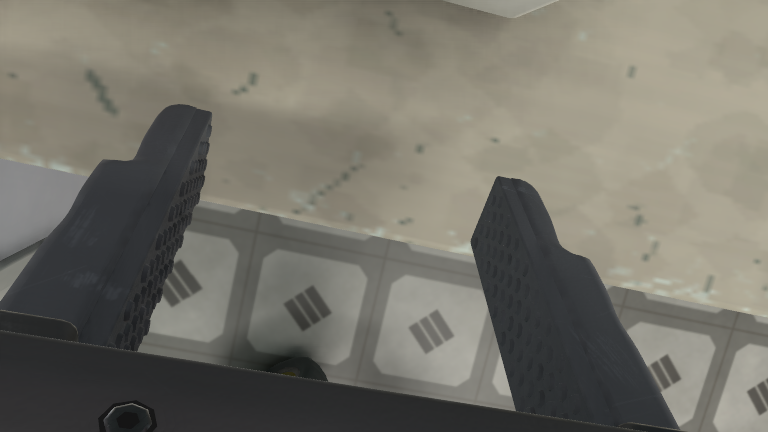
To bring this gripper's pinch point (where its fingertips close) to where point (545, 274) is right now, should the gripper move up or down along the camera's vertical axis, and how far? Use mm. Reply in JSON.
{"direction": "down", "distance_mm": 19}

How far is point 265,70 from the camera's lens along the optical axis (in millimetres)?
196

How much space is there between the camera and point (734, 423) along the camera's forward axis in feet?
4.18

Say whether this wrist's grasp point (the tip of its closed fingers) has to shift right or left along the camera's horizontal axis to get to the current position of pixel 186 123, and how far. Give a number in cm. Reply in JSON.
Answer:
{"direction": "left", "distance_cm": 3.2}

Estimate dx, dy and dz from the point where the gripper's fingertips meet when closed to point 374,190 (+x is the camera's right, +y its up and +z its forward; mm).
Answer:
(5, 0, 54)

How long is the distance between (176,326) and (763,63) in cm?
106.3

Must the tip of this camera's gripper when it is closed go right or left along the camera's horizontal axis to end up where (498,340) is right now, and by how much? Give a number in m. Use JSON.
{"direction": "right", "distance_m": 0.031}

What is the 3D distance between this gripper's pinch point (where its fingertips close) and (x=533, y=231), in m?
0.04

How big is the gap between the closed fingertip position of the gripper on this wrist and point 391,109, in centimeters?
5.7

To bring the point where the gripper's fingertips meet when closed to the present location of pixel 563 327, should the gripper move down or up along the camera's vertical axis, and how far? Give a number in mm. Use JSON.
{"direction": "down", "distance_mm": 27}

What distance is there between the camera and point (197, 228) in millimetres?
1099

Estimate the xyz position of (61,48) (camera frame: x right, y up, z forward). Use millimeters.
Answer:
(-95, 49, 189)

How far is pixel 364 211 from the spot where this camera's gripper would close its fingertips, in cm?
5.5

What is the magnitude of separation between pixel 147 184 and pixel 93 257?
22 millimetres

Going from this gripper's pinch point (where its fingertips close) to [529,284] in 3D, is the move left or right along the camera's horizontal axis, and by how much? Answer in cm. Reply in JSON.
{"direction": "right", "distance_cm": 3.5}

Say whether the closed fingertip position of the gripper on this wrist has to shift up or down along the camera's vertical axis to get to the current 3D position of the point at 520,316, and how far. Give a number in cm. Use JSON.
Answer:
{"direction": "down", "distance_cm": 2.8}

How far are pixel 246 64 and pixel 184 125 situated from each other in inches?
2.76

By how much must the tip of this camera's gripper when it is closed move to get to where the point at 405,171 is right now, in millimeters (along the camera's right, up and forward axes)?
(15, 6, 54)

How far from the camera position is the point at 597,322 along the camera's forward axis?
11.1 cm

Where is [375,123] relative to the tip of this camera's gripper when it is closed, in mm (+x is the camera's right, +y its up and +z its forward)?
(5, 21, 50)
